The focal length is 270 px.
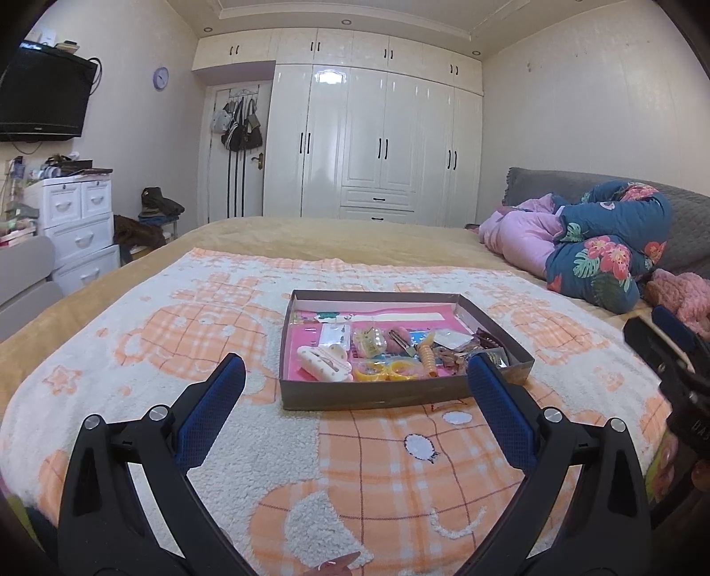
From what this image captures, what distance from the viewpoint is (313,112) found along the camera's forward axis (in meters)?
2.36

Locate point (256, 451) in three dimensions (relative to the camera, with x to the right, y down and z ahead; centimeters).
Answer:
(-8.0, 13.8, 18.1)

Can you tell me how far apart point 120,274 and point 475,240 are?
1.67 metres

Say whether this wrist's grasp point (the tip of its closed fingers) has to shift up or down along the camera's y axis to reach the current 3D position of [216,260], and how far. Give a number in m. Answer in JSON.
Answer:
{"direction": "up", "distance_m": 0.094}

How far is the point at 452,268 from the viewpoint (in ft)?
2.62

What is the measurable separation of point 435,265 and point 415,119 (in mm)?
2394

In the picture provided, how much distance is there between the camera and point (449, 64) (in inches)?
89.46

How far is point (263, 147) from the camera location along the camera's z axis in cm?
280.8

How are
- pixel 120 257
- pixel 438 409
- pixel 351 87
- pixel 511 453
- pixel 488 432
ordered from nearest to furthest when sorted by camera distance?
pixel 511 453 < pixel 488 432 < pixel 438 409 < pixel 120 257 < pixel 351 87

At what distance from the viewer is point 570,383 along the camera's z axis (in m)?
0.27

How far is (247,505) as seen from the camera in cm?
13.1

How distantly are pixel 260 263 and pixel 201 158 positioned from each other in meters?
3.07

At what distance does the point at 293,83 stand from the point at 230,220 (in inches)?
72.62

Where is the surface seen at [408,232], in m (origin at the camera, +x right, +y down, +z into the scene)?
(0.292, -0.274, 1.463)

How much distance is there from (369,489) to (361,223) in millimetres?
1600

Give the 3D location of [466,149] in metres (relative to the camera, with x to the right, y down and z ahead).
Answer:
(1.258, -1.505, 2.644)

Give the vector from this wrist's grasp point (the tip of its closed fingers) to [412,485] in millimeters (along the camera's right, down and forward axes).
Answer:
(44, 121, 33)

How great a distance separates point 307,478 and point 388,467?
65 mm

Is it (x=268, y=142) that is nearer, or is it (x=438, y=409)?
(x=438, y=409)

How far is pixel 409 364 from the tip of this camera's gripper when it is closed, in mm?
197

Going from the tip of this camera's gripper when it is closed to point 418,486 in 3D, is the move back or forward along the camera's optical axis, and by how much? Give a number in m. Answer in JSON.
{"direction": "forward", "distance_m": 0.031}

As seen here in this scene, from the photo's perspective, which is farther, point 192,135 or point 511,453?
point 192,135

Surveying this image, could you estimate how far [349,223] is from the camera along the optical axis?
5.366 ft

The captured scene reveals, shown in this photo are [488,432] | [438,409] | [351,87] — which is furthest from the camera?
[351,87]

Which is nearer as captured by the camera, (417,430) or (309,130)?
(417,430)

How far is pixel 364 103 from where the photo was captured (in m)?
2.38

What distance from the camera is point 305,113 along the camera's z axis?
2354mm
